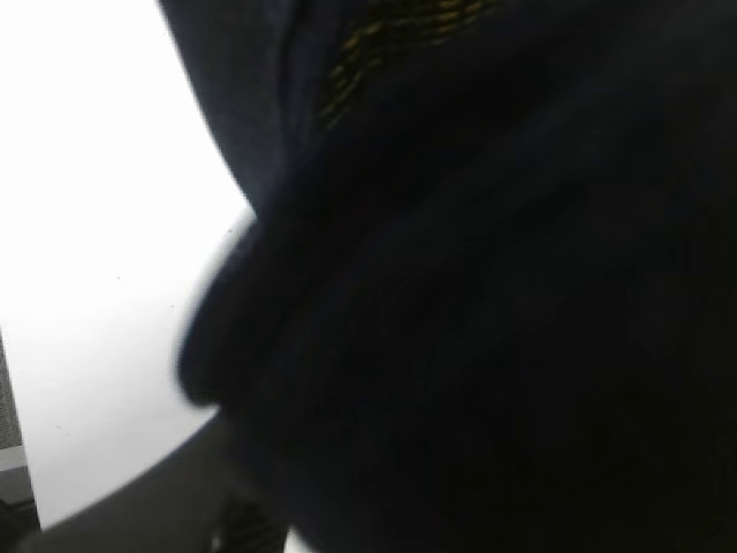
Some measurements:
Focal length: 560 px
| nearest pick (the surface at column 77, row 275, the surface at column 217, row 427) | The surface at column 217, row 427 |
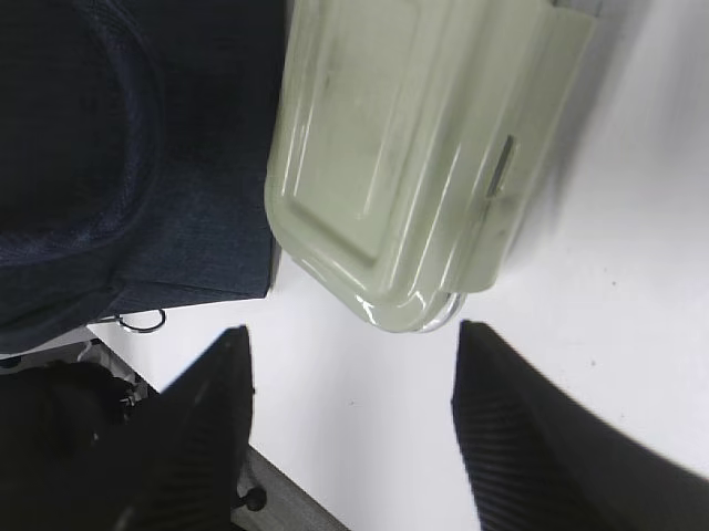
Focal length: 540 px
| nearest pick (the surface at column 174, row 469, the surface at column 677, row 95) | The surface at column 174, row 469 |
